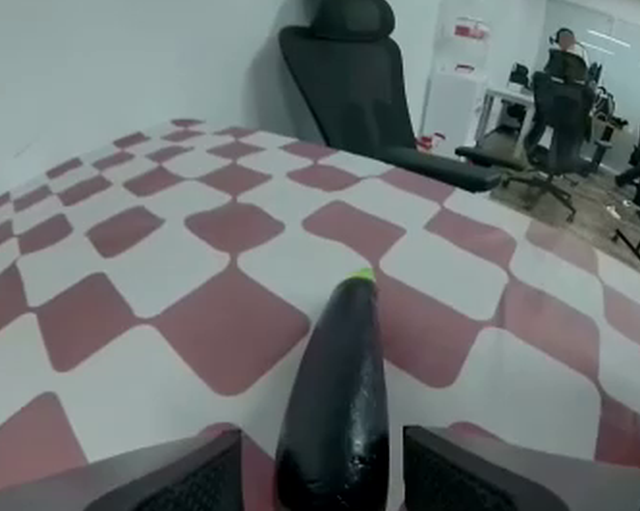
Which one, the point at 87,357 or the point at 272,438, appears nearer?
the point at 272,438

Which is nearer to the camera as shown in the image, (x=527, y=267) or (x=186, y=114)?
(x=527, y=267)

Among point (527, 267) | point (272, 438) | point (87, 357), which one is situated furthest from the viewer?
point (527, 267)

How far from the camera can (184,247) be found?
23.1 centimetres

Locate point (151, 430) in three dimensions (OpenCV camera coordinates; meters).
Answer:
(-0.083, 0.083, 0.115)

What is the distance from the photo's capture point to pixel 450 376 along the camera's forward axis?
0.142 metres

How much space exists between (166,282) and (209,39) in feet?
2.155

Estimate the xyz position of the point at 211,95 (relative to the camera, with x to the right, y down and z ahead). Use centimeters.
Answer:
(-26.2, -39.0, 64.6)

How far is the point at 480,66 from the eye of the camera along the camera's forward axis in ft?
4.436

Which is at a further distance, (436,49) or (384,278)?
(436,49)

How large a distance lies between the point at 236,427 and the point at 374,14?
3.638 ft

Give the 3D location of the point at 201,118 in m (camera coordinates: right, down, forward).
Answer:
(-0.286, -0.335, 0.654)

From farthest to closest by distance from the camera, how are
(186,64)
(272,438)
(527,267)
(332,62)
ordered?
(332,62) → (186,64) → (527,267) → (272,438)

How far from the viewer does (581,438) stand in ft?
0.344

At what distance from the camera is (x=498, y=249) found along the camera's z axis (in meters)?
0.237

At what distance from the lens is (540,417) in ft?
0.387

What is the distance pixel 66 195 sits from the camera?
32.9 cm

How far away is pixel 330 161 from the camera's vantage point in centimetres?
38.8

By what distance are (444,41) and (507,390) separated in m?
1.804

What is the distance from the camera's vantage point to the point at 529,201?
2.029m

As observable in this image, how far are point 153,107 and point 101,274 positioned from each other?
517 millimetres

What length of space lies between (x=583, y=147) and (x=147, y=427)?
269.1 centimetres

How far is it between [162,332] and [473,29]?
74.30 inches
